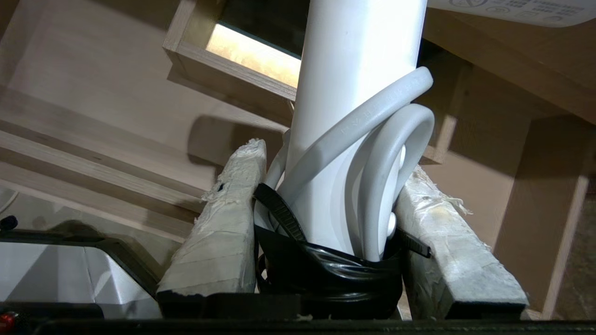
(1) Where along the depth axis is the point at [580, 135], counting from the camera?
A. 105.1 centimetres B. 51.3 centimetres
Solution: B.
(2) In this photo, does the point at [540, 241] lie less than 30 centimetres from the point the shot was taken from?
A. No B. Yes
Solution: A.
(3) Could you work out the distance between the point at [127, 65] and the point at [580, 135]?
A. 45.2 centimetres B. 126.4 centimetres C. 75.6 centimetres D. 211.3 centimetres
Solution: C.
